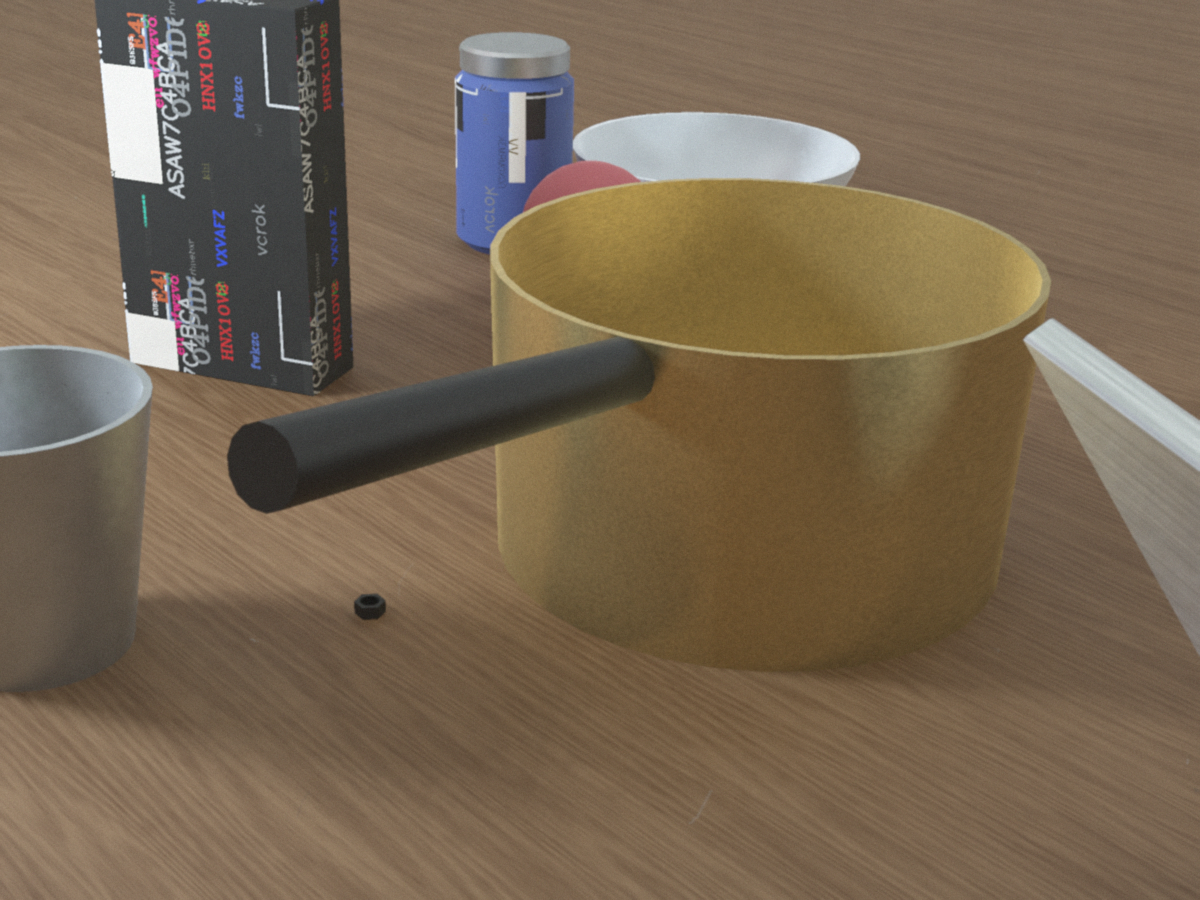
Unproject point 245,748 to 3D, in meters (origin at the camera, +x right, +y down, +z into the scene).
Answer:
(-0.110, 0.092, 0.514)

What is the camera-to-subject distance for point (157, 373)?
78.0 centimetres

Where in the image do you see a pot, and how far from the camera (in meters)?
(720, 446), 0.526 meters

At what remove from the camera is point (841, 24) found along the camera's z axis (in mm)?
1603

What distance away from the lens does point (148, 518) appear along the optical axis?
64.9 centimetres

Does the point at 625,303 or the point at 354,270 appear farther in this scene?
the point at 354,270

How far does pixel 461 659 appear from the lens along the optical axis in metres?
0.564

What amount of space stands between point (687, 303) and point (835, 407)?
0.649 feet

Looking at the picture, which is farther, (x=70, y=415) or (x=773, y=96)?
(x=773, y=96)

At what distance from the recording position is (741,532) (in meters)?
0.539

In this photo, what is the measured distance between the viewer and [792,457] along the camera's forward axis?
525mm

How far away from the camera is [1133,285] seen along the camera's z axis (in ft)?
3.059

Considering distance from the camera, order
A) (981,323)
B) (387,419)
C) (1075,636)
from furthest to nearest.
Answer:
(981,323)
(1075,636)
(387,419)

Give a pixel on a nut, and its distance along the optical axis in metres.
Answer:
(369, 606), 0.584 metres

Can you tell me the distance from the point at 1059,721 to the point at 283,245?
1.281ft

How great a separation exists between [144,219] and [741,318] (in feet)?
0.901

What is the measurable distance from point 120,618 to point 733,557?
0.667 feet

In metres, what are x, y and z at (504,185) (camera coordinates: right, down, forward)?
(-0.053, -0.147, 0.924)

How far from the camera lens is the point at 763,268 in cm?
70.3
